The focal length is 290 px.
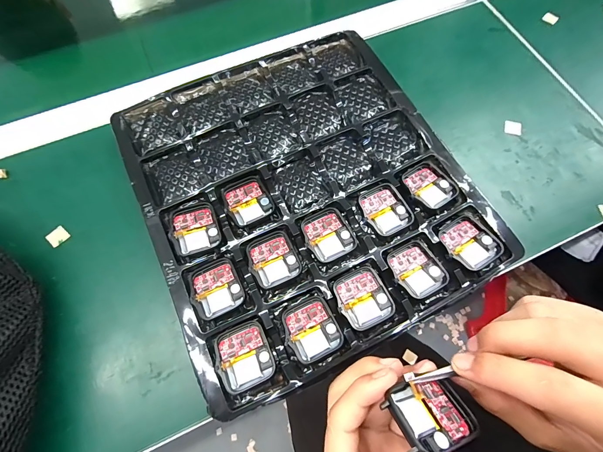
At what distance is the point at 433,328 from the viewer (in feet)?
3.004

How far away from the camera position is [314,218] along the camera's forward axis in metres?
0.249

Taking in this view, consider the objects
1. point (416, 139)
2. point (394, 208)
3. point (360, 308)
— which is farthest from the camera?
point (416, 139)

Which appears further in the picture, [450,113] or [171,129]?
[450,113]

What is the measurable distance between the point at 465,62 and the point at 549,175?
0.520ft

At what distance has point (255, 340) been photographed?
0.215 meters

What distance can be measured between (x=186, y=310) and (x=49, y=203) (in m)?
0.180

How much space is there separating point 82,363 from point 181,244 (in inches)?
4.62

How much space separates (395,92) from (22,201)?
1.215 ft

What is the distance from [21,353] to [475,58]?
1.683 feet

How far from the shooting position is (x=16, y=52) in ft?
2.539

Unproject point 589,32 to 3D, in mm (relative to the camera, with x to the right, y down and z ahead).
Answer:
(357, -241, 362)

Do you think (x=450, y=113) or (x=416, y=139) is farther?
(x=450, y=113)

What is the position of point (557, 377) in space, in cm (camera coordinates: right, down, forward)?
(12.3, 7.3, 14.0)

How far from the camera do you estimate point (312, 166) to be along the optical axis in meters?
0.269

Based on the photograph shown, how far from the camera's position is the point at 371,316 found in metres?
0.219

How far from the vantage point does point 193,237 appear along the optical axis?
0.239 m

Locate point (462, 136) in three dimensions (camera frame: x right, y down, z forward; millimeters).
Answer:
(169, -94, 307)

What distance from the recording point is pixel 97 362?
228 millimetres

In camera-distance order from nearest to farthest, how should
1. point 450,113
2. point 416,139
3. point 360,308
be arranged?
point 360,308
point 416,139
point 450,113

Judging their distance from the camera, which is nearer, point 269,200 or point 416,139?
point 269,200

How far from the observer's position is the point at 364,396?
0.535 feet

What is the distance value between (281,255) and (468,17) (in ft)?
1.260
